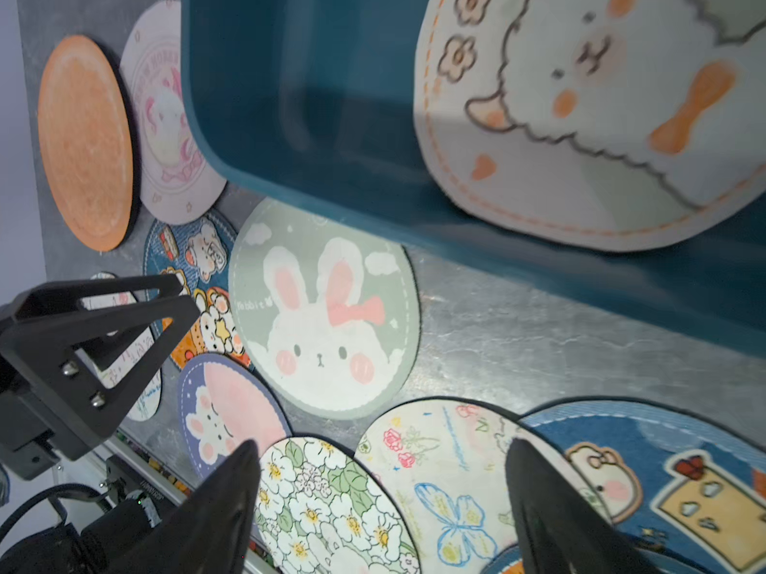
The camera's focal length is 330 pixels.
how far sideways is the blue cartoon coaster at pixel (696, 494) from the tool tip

Right by 6.3 in

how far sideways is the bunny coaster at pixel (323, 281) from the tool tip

Left by 1.8 in

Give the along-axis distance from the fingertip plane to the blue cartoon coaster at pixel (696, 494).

Roughly 1.6 in

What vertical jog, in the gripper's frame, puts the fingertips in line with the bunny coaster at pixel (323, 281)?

Down by 0.9 in

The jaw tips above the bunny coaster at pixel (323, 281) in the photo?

No

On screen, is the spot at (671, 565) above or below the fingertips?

Below

